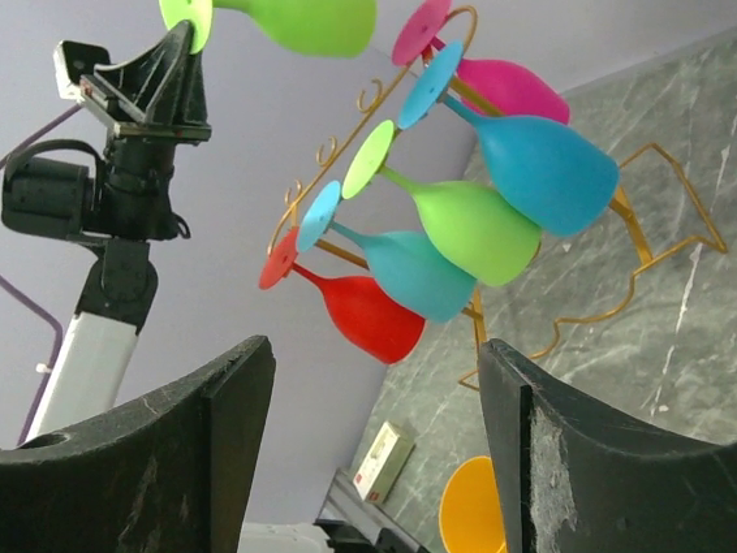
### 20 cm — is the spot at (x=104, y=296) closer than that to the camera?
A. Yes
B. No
B

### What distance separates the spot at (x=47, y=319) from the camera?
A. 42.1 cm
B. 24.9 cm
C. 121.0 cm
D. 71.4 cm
D

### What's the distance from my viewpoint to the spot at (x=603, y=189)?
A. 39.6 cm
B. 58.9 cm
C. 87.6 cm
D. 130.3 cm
A

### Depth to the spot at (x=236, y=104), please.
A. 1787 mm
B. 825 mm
B

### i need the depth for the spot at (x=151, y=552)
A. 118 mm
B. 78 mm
B

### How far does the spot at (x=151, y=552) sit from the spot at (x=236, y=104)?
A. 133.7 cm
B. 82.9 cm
B

